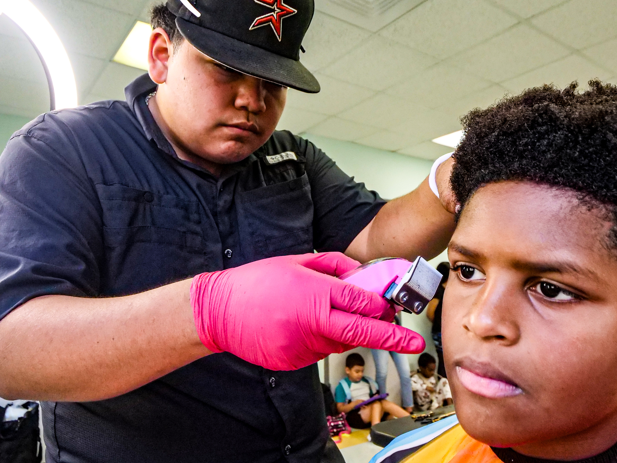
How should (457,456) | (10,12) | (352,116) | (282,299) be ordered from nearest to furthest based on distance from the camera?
(282,299), (457,456), (10,12), (352,116)

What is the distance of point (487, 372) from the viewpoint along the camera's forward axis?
0.71 m

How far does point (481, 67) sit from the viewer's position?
393 cm

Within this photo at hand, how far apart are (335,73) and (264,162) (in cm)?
306

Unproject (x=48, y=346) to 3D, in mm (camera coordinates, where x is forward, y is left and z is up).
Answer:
(769, 393, -173)

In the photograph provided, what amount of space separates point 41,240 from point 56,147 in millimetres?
231

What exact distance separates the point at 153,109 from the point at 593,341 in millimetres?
1048

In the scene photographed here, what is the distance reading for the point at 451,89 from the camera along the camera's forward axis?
439 cm

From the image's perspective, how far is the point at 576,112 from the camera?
2.56 ft

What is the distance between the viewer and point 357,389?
5.51 m

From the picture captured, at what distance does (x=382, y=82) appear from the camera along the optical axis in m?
4.27

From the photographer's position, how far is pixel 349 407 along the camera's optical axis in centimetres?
530

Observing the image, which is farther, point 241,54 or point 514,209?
point 241,54

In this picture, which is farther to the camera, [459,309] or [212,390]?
[212,390]

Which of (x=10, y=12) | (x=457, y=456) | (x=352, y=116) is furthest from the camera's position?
(x=352, y=116)

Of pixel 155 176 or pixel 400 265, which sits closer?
pixel 400 265

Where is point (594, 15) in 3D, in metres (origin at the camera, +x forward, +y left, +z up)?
(3.17, -1.90, 1.43)

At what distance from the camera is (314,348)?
32.2 inches

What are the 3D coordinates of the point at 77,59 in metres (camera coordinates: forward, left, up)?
(3.84, 1.75, 1.31)

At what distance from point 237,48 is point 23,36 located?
10.7ft

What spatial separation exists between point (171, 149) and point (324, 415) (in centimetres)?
74

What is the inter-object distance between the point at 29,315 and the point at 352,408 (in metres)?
4.84

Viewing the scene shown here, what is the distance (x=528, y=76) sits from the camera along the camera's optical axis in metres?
4.12
